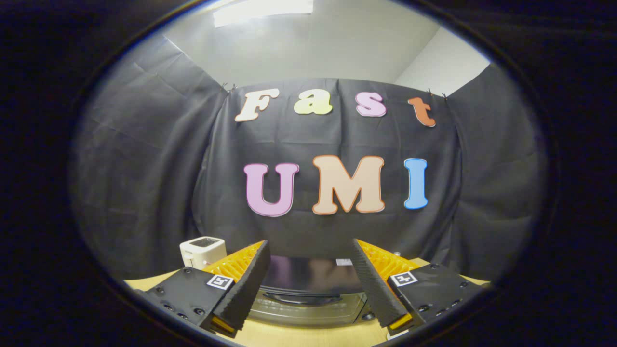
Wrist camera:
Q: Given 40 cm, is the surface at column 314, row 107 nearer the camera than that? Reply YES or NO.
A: NO
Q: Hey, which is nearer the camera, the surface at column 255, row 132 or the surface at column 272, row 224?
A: surface at column 272, row 224
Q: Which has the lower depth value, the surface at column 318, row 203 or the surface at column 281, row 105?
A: surface at column 318, row 203
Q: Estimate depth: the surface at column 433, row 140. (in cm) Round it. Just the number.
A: 74
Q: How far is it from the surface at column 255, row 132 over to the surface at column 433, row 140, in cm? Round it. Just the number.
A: 110
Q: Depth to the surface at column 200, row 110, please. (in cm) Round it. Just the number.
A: 77
